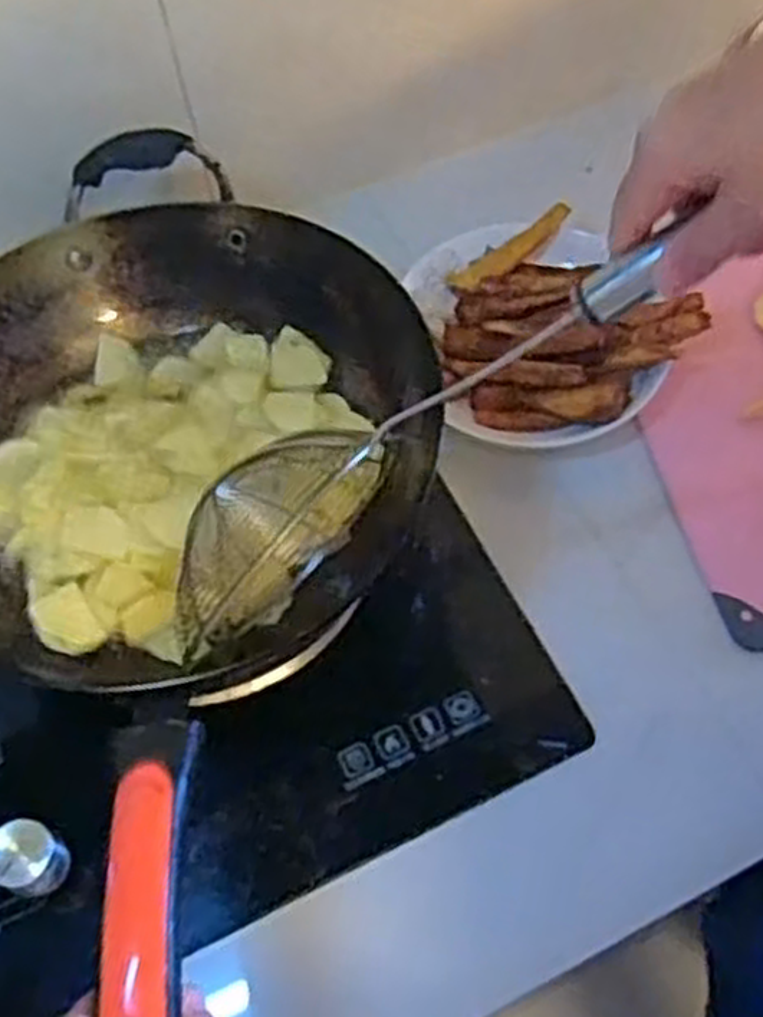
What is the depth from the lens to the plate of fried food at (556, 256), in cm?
77.0
